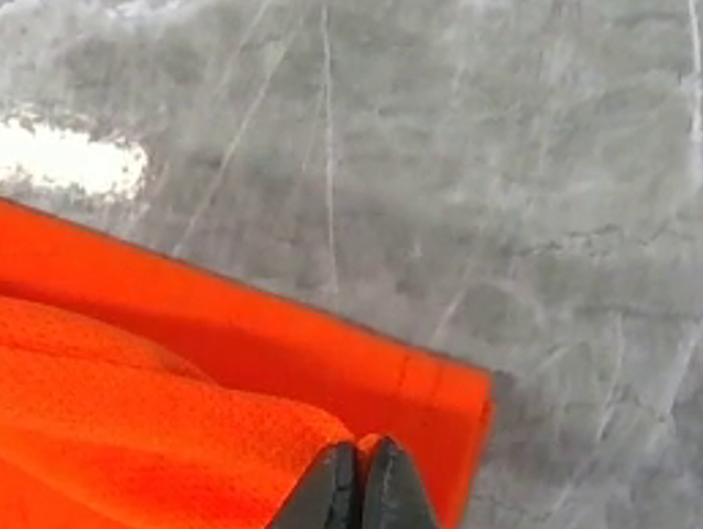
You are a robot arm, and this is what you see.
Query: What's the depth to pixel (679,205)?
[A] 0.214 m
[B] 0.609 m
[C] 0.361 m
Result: A
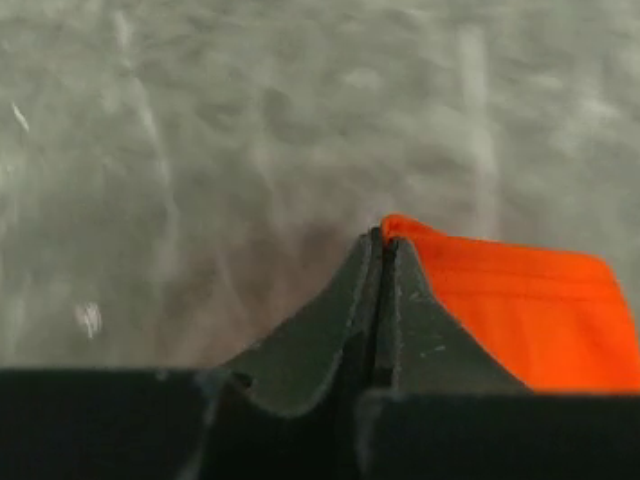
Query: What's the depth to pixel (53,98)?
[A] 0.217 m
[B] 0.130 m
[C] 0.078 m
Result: A
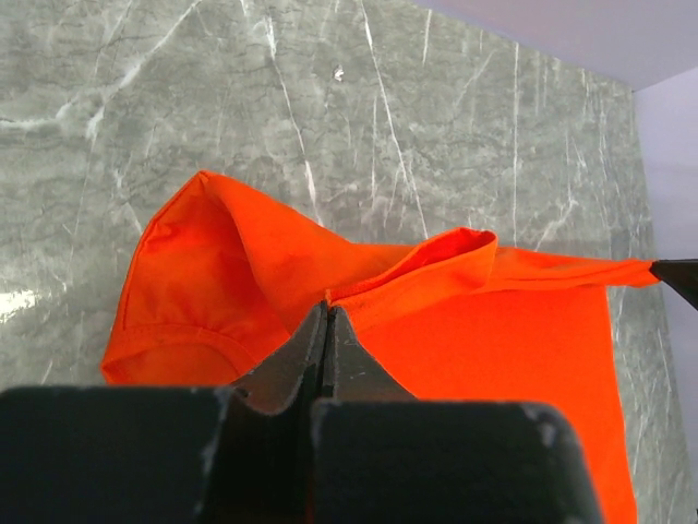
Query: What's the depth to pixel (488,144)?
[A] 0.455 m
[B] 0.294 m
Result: A
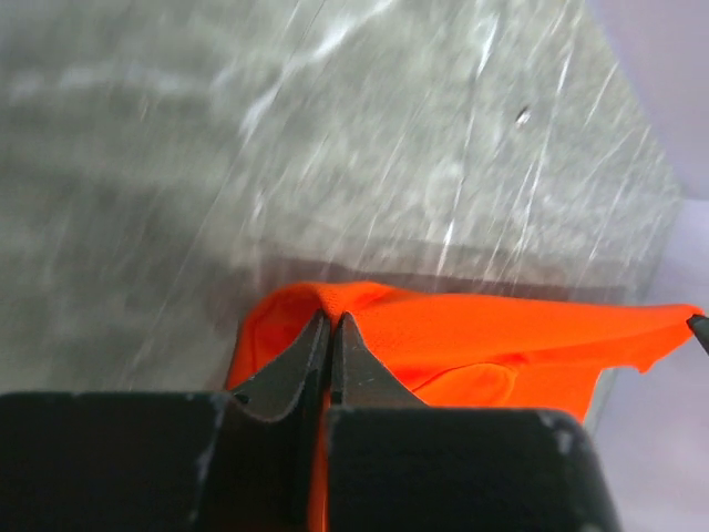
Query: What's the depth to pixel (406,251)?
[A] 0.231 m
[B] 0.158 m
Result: A
